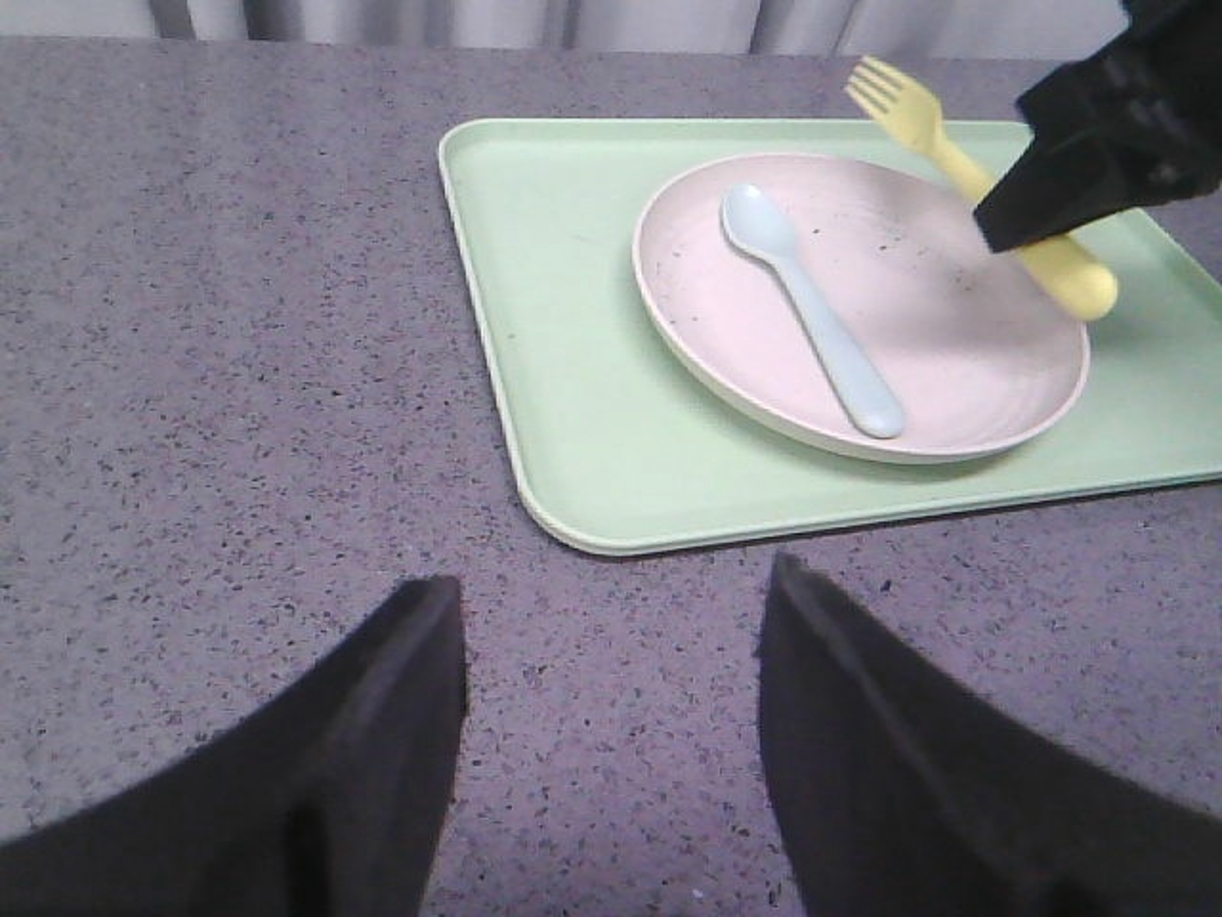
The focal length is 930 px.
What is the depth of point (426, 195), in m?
0.45
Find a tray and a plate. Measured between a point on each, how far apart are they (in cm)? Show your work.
Tray: pixel (634, 463), depth ≈ 35.3 cm
Plate: pixel (986, 363), depth ≈ 41.6 cm
Offset across the image ≈ 16.2 cm
Depth offset = 41.6 - 35.3 = 6.3 cm
Distance = √(offset across the image² + depth offset²) = √(16.2² + 6.3²) = 17.4 cm
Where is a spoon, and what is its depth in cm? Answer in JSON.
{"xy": [757, 228], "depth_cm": 45.0}
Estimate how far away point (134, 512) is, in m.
0.31
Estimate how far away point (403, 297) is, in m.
0.40
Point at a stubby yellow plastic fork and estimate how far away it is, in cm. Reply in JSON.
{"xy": [905, 109], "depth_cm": 41.5}
